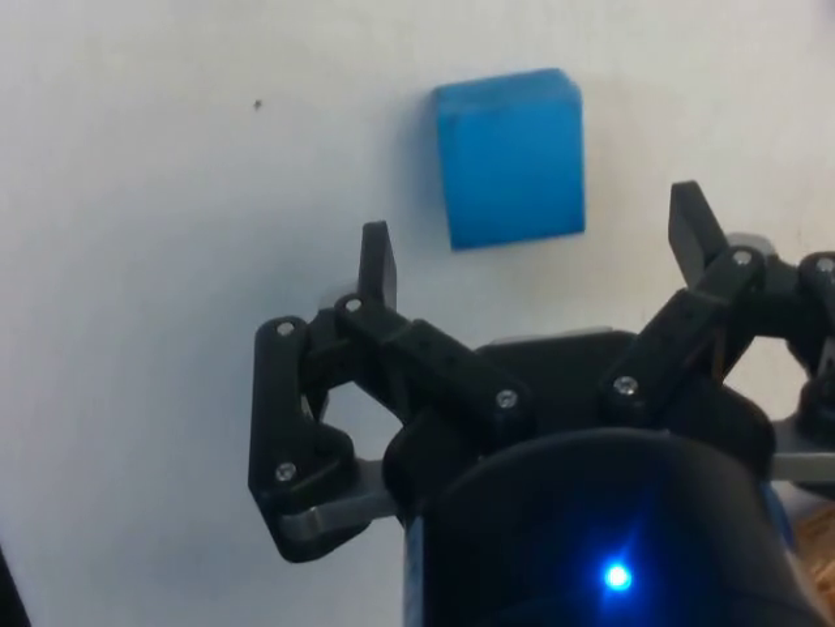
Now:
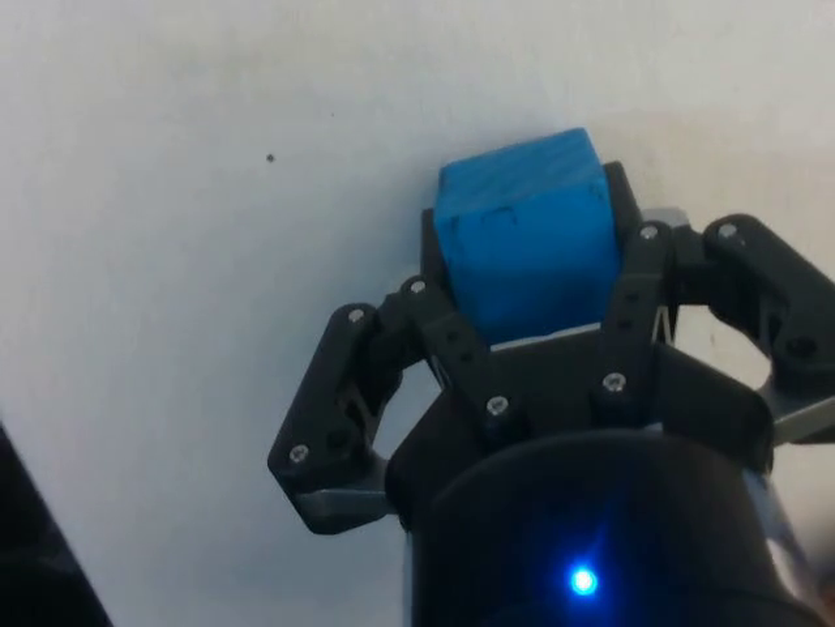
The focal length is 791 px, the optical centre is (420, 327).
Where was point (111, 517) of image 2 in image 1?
[36, 466]
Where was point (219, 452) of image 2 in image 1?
[162, 403]
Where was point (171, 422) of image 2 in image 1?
[116, 368]
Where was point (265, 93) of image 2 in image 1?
[259, 44]
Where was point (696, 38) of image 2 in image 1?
[658, 43]
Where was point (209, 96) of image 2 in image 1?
[203, 40]
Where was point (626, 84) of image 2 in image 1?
[594, 77]
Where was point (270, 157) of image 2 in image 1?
[257, 103]
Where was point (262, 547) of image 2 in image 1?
[193, 505]
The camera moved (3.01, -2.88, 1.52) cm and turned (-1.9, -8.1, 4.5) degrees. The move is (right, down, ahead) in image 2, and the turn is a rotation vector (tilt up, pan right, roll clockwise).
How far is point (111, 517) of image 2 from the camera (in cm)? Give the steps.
In image 1: (36, 466)
Lens distortion: small
Without the rotation = (36, 466) rotated by (1.9, 8.1, -4.5) degrees = (178, 456)
Shift in x = 178 − 111 = 67 px
Pixels from centre = 178 − 420 = -242 px
Depth = (focal length × move right − pixels from centre × move ahead) ÷ shift = (791 × 3.01 − (-242) × 1.52) ÷ 67 = (2380.91 − (-367.84)) ÷ 67 = 2748.75 ÷ 67 = 41.0 cm
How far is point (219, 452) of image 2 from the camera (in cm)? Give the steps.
In image 1: (162, 403)
Lens distortion: small
Without the rotation = (162, 403) rotated by (1.9, 8.1, -4.5) degrees = (287, 389)
Shift in x = 287 − 219 = 68 px
Pixels from centre = 287 − 420 = -133 px
Depth = (focal length × move right − pixels from centre × move ahead) ÷ shift = (791 × 3.01 − (-133) × 1.52) ÷ 68 = (2380.91 − (-202.16)) ÷ 68 = 2583.07 ÷ 68 = 38.0 cm
